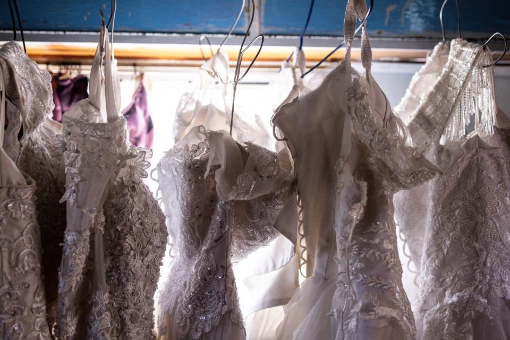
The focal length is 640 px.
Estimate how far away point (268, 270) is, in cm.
153.1
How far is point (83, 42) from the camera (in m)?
1.72
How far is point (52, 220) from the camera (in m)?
1.39
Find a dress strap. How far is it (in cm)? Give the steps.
Location: (98, 77)
Edge pixels: (102, 23), (108, 120)
Apparent size = √((108 − 102)² + (120 − 23)²) = 97 px
Real size ≈ 20.7 cm
Distance from the camera = focal length × real size / apparent size = 640 × 20.7 / 97 = 136.6 cm
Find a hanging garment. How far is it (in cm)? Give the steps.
Location: (416, 195)
Edge pixels: (408, 293), (440, 42)
Apparent size = √((440 − 408)² + (293 − 42)²) = 253 px
Real size ≈ 64.0 cm
Distance from the camera = focal length × real size / apparent size = 640 × 64.0 / 253 = 161.9 cm
